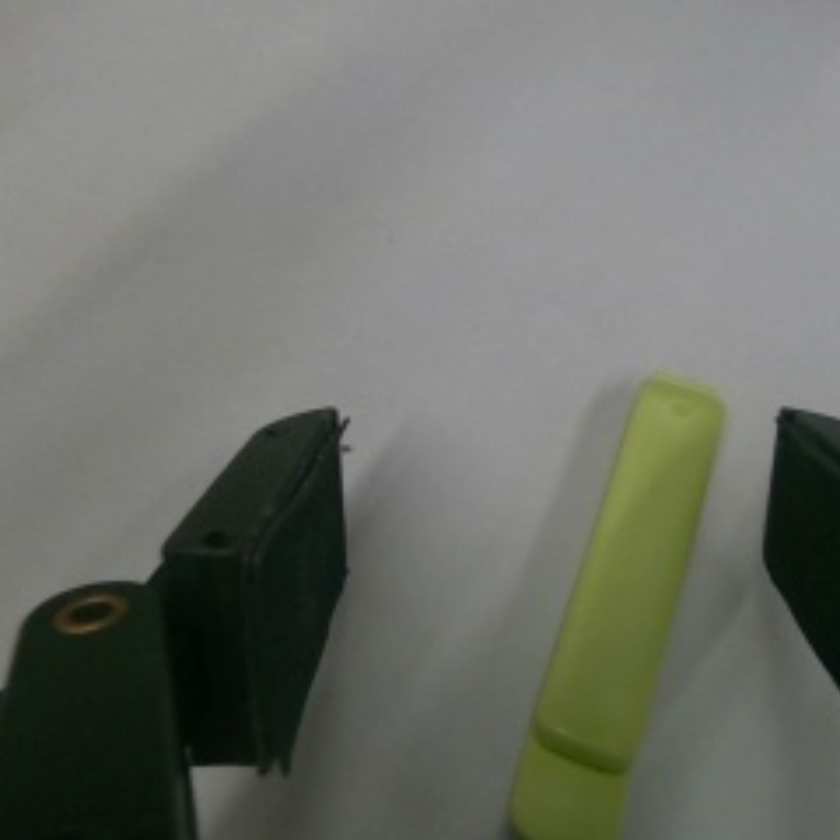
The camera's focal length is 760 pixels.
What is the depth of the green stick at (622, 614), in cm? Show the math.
Actual size ≈ 1.4 cm
Endpoints: (567, 600), (669, 626)
Apparent size = √((669 - 567)² + (626 - 600)²) = 105 px
Depth = focal length · actual size / apparent size = 760 · 1.4 / 105 = 10.1 cm
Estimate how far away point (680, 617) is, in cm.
10.8
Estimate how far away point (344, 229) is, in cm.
13.6
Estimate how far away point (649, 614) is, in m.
0.099
